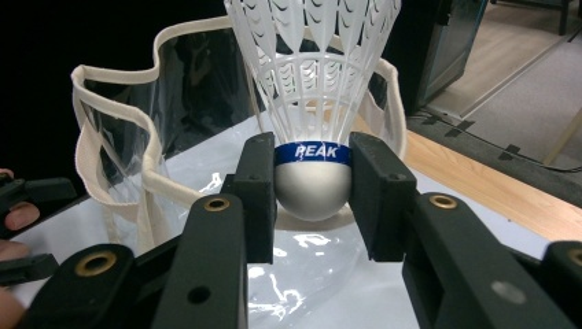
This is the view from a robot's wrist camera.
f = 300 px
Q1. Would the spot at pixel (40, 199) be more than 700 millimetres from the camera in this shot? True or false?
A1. false

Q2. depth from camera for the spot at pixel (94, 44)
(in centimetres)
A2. about 40.0 centimetres

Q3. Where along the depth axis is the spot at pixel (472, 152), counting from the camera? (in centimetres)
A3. about 148.0 centimetres

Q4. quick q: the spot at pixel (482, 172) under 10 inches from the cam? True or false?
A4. false

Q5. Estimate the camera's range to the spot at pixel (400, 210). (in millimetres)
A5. about 80 millimetres

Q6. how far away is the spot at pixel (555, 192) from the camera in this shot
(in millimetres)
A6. about 1267 millimetres

